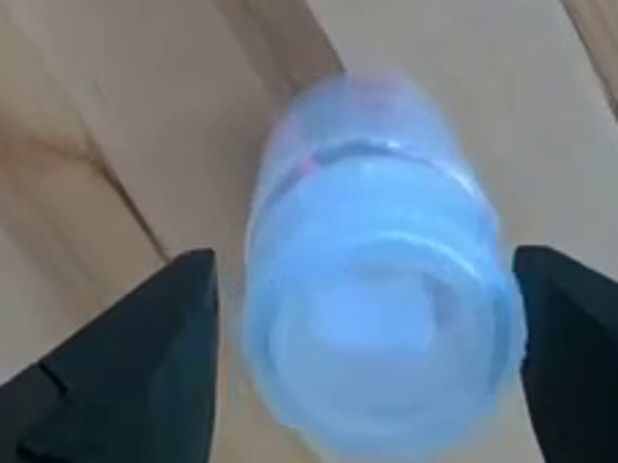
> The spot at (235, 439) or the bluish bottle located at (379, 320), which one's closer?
The bluish bottle located at (379, 320).
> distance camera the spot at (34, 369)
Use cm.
7.4 centimeters.
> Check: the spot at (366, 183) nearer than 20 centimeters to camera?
Yep.
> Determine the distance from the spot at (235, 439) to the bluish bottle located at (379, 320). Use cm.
9.6 centimeters.
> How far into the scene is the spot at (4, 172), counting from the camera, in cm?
15.6 centimeters.
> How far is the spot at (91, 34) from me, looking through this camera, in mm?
145 millimeters.
